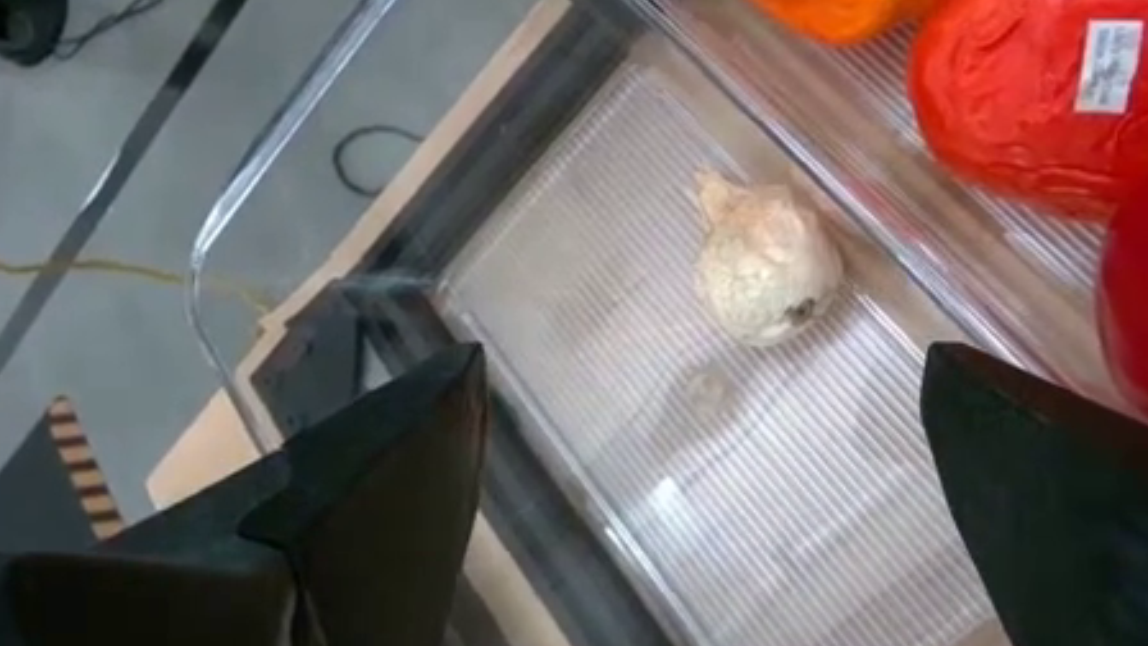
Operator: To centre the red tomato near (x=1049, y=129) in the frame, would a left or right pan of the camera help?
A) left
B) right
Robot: B
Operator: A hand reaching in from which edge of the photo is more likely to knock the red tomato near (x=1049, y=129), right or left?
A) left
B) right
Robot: B
